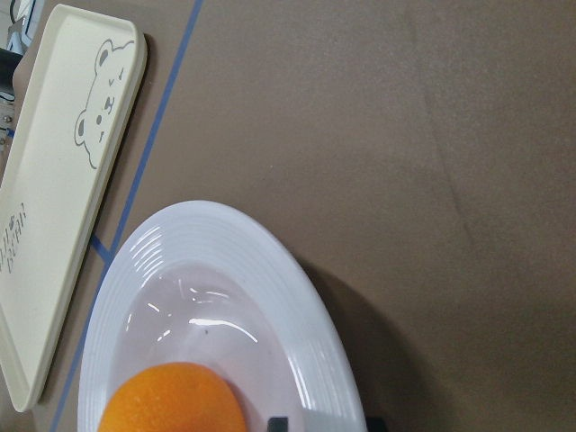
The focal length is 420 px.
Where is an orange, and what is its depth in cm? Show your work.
Pixel: (173, 396)
Edges: (112, 397), (234, 397)
Span in the image = 234 - 112 = 122 px
Actual span ≈ 5.7 cm
Depth = focal length · actual span / span in the image = 420 · 5.7 / 122 = 19.6 cm
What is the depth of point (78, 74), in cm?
42.9
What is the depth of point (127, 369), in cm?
23.7
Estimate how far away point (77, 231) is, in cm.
34.9
